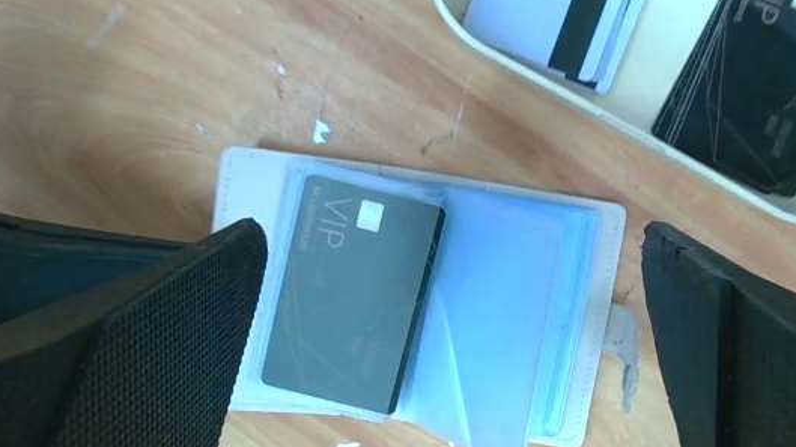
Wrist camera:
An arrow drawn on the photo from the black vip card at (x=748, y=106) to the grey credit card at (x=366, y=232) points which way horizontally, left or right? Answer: left
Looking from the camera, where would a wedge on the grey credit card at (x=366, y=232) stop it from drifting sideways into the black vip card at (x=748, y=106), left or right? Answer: right
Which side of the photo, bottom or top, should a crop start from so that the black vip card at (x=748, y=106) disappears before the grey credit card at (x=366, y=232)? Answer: top
